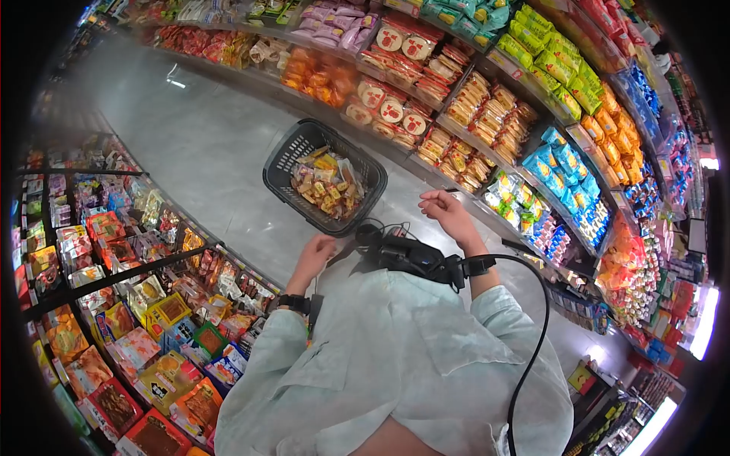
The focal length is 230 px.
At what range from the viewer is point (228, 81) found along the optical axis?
122.7 cm

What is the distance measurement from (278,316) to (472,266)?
0.404m

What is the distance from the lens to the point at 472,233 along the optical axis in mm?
424

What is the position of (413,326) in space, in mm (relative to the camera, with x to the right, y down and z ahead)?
(64, 141, 315)

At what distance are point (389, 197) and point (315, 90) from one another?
0.841 m

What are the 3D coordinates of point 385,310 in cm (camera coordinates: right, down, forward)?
(2.3, 11.9, 33.3)

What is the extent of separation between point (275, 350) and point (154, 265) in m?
1.202

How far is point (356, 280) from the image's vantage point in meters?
0.448

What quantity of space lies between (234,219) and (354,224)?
3.191ft

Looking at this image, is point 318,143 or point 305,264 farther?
point 318,143

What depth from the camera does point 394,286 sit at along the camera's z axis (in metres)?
0.394

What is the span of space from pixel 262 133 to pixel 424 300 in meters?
1.474

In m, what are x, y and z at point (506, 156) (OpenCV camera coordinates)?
(0.426, -0.230, 0.612)

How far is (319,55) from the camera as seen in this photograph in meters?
0.647

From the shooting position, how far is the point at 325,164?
1174 millimetres

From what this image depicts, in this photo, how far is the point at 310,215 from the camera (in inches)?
40.81

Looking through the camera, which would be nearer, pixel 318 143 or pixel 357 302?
pixel 357 302

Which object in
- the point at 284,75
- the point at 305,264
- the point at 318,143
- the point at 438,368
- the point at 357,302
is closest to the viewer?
the point at 438,368

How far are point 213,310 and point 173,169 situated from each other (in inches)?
50.37

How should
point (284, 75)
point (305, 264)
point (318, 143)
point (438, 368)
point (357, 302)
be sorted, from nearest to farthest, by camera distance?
point (438, 368) < point (357, 302) < point (305, 264) < point (284, 75) < point (318, 143)

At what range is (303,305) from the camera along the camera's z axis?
490 millimetres

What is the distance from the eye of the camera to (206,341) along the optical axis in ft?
2.579
